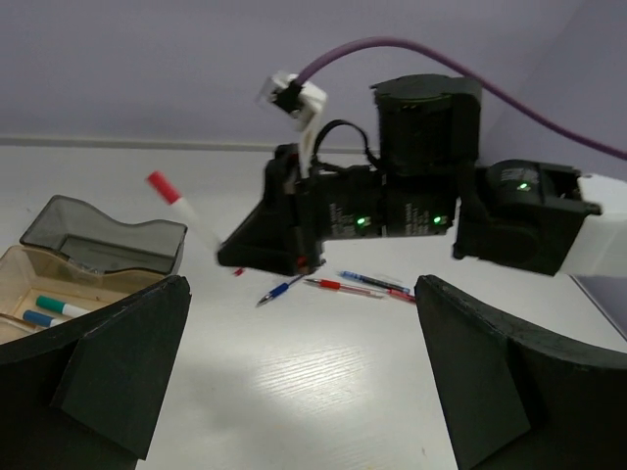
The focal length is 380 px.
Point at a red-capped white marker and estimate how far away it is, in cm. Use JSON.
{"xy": [158, 180], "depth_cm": 32.4}
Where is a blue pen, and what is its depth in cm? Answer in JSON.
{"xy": [281, 288], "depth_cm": 53.2}
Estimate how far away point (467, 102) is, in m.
0.233
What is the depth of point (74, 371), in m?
0.081
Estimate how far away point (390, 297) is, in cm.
58.8
